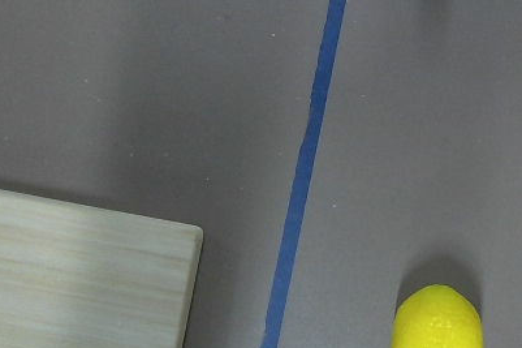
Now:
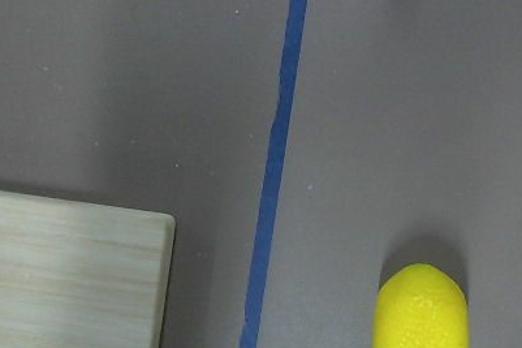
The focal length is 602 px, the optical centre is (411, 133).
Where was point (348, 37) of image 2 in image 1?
[377, 63]
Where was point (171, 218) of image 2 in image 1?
[200, 230]
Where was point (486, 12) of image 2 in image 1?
[510, 46]
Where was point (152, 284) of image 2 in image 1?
[179, 293]
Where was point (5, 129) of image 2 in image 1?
[44, 137]
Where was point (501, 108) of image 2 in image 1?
[521, 139]
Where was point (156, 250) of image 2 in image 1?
[185, 261]
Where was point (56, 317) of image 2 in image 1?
[84, 321]
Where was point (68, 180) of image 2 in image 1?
[102, 189]
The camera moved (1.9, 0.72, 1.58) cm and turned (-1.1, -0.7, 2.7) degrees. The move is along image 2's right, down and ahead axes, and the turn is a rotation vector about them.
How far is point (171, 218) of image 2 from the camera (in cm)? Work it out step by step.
Match in image 1: (200, 230)
Lens distortion: small
Without the rotation = (200, 230) rotated by (1.1, 0.7, -2.7) degrees = (213, 227)
Parallax in x = 213 - 171 = 42 px
Pixels from centre = 213 - 411 = -198 px
Depth = (focal length * move right - pixels from centre * move ahead) / parallax = (602 * 1.9 - (-198) * 1.58) / 42 = (1143.8 - (-312.84)) / 42 = 1456.64 / 42 = 34.7 cm
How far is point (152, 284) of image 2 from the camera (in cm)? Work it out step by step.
Match in image 1: (179, 293)
Lens distortion: small
Without the rotation = (179, 293) rotated by (1.1, 0.7, -2.7) degrees = (196, 290)
Parallax in x = 196 - 152 = 44 px
Pixels from centre = 196 - 411 = -215 px
Depth = (focal length * move right - pixels from centre * move ahead) / parallax = (602 * 1.9 - (-215) * 1.58) / 44 = (1143.8 - (-339.7)) / 44 = 1483.5 / 44 = 33.7 cm
